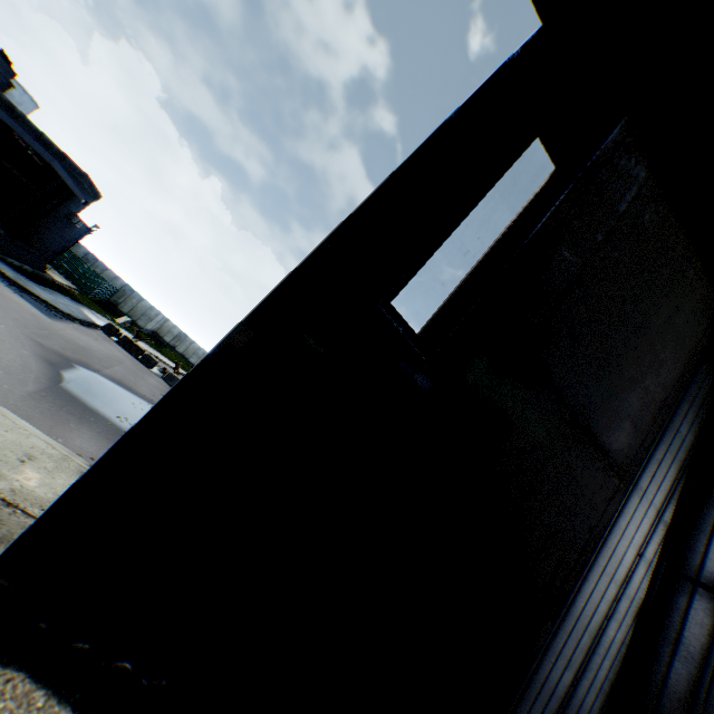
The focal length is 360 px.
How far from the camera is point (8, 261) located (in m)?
21.0

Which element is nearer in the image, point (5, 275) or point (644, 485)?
point (644, 485)

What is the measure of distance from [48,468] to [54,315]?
57.5ft

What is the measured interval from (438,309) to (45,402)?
426 inches

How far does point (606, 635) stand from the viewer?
7012 mm

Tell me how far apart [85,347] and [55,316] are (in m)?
2.99

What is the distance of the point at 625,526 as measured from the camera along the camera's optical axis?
7125mm

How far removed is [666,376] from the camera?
21.8 feet

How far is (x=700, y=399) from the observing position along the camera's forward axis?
810cm

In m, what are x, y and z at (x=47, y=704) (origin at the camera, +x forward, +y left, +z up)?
(3.11, 2.70, -3.03)

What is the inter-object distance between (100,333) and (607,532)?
29.3 m

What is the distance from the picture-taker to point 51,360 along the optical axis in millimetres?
12828

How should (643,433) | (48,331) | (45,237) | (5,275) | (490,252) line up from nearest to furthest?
1. (490,252)
2. (643,433)
3. (48,331)
4. (5,275)
5. (45,237)

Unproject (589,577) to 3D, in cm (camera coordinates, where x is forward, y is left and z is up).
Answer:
(672, -438, -415)

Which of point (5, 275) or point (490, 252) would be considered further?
point (5, 275)

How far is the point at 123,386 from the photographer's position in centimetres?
1712

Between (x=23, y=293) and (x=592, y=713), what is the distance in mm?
26222

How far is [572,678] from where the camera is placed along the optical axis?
664 cm

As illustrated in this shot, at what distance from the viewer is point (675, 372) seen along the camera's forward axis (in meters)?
6.75

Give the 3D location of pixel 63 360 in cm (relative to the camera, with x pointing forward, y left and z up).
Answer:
(1374, 1132, -15)

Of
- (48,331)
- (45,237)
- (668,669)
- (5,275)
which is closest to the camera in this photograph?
(668,669)

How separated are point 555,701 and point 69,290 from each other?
3757 cm
